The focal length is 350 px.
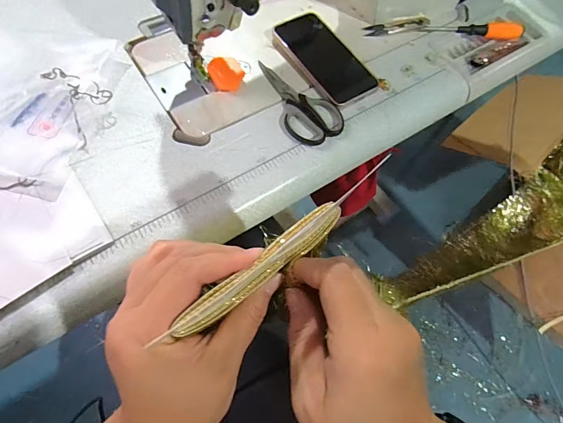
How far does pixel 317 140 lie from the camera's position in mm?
413

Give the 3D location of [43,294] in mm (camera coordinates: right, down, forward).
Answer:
(-219, 77, 320)

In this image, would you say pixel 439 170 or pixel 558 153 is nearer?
pixel 558 153

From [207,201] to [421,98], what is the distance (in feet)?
1.041

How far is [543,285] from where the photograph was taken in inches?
31.44

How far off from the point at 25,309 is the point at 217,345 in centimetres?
23.2

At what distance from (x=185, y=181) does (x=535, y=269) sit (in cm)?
82.3

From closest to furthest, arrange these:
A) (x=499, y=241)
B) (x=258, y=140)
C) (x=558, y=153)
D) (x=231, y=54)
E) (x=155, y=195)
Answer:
1. (x=155, y=195)
2. (x=258, y=140)
3. (x=231, y=54)
4. (x=499, y=241)
5. (x=558, y=153)

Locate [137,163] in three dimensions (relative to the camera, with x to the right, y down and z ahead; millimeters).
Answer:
(-159, -53, 383)

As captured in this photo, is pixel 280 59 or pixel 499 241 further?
pixel 499 241

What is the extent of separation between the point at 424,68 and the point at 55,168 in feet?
1.574

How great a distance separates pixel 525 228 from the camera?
762mm

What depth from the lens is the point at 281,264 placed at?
21.1 centimetres

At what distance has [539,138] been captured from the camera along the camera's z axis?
2.833 ft

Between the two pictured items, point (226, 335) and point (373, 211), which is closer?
point (226, 335)

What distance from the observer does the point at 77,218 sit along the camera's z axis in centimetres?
34.8

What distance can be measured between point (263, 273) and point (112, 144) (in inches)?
11.21

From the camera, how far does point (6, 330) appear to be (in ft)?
1.017

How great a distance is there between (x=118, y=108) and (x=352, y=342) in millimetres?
387

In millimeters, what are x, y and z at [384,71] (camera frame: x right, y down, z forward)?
(141, -191, 475)

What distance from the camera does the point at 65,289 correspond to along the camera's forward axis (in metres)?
0.325

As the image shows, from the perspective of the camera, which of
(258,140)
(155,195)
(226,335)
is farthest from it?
(258,140)

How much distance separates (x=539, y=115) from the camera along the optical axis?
35.34 inches
